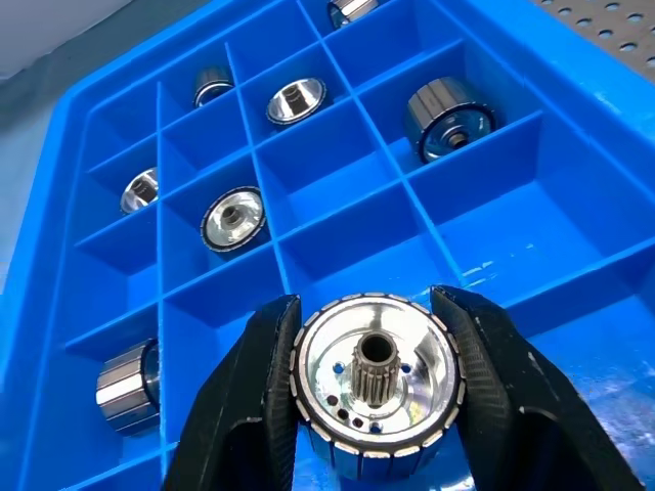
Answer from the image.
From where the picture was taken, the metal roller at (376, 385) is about 8.3cm away.
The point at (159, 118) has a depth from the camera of 22.6cm.
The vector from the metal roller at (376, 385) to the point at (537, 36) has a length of 12.6cm.
